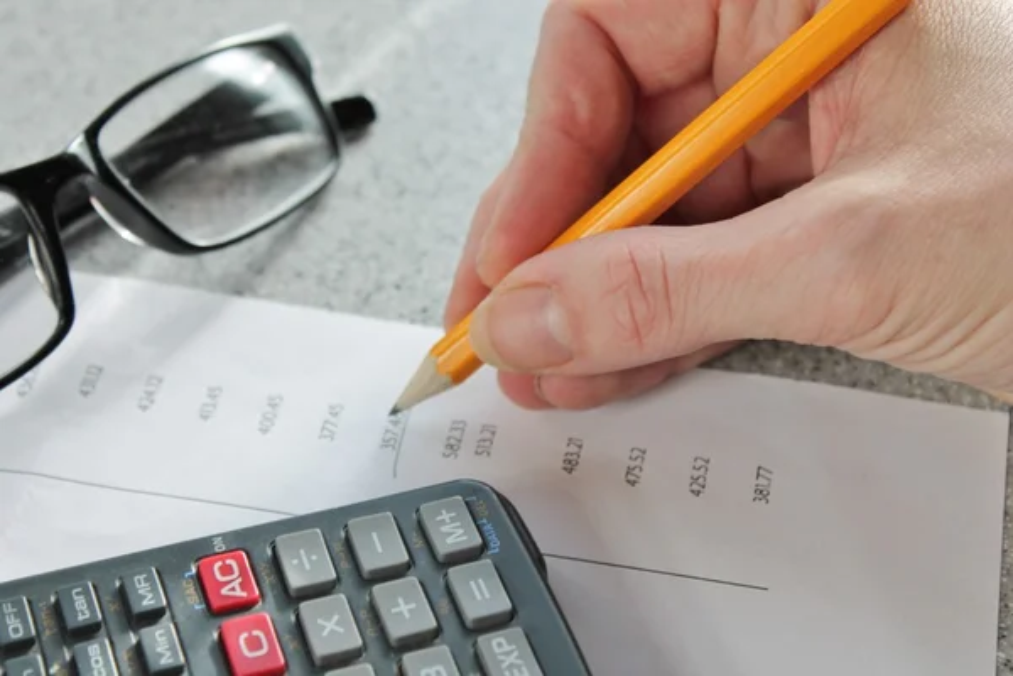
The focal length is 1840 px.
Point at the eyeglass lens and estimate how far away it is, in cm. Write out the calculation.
Location: (222, 144)
Endpoints: (112, 168), (325, 124)
Size in pixels = √((325 − 112)² + (168 − 124)²) = 217 px
Actual size ≈ 4.7 cm
Distance from the camera = focal length × actual size / size in pixels = 1840 × 4.7 / 217 = 39.9 cm
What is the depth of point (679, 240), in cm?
29.9
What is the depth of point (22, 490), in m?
0.33
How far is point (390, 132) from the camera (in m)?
0.40
